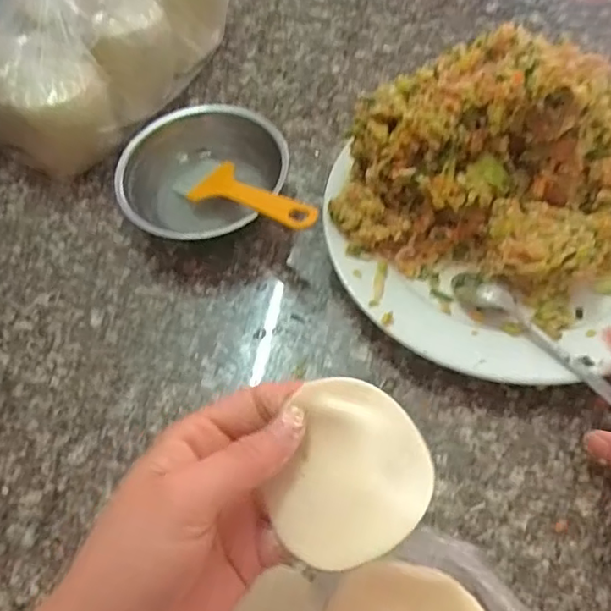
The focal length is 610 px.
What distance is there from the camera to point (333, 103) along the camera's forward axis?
505mm

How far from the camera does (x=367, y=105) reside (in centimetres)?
38.3

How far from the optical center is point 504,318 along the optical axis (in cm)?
37.8

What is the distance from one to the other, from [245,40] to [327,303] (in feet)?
0.95

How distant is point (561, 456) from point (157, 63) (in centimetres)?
41.2

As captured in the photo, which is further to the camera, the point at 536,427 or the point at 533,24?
the point at 533,24

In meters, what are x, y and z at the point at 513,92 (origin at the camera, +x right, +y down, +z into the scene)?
(0.120, -0.123, 0.353)

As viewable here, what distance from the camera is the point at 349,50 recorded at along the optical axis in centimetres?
53.6

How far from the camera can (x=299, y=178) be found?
471 mm

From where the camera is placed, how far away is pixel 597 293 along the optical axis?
0.38 m

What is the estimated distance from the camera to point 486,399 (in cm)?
36.8

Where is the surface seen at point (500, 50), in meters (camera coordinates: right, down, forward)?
(0.118, -0.154, 0.368)

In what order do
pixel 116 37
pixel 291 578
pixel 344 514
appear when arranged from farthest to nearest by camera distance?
pixel 116 37, pixel 291 578, pixel 344 514

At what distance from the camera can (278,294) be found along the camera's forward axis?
0.42 m

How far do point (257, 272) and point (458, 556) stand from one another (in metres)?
0.23

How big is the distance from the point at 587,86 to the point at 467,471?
22.8 centimetres

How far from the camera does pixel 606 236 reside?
371 millimetres

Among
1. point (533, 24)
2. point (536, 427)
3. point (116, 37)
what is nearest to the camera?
point (536, 427)

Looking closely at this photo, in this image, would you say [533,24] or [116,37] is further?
[533,24]

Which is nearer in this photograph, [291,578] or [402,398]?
[291,578]

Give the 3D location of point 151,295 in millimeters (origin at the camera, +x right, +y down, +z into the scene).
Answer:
(-107, -7, 426)

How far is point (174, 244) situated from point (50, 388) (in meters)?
0.13

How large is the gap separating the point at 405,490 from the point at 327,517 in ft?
0.10
